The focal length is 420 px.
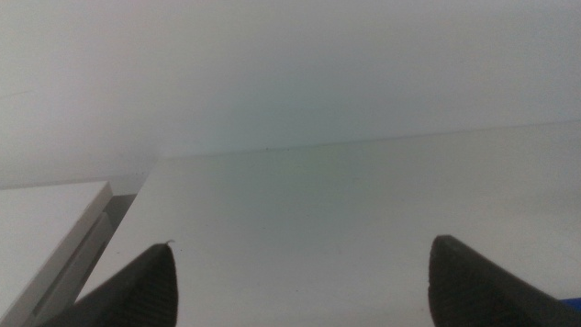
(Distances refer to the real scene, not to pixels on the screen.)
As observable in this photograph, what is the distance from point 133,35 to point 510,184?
1.705 ft

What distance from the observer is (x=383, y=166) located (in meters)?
0.571

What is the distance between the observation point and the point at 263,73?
0.595 m

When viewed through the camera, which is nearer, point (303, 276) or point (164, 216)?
point (303, 276)

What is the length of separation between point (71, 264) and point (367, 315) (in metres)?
0.339

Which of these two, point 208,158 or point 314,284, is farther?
point 208,158

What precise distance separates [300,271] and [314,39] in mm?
328

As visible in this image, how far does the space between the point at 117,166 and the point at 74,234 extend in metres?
0.179

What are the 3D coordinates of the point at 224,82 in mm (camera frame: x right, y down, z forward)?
(-95, -117, 599)

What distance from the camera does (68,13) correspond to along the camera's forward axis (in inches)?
21.61

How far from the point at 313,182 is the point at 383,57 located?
0.206m

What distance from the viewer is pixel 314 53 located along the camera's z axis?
1.916ft

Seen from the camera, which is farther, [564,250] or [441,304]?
[564,250]

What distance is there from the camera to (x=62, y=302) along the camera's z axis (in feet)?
1.455

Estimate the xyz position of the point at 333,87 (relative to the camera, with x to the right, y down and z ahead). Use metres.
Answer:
(0.063, -0.111, 0.608)

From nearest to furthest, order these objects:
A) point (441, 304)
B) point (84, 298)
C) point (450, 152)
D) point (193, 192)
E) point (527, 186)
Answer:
point (84, 298) → point (441, 304) → point (527, 186) → point (193, 192) → point (450, 152)

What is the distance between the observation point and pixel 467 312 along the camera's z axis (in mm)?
97

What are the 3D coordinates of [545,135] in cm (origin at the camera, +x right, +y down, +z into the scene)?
(37.2, -4.1, 61.1)

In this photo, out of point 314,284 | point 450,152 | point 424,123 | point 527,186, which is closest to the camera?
point 314,284

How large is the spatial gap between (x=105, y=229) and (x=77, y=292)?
4.29 inches

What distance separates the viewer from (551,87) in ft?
2.045

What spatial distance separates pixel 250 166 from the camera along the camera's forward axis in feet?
1.995

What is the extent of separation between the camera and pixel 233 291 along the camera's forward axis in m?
0.380
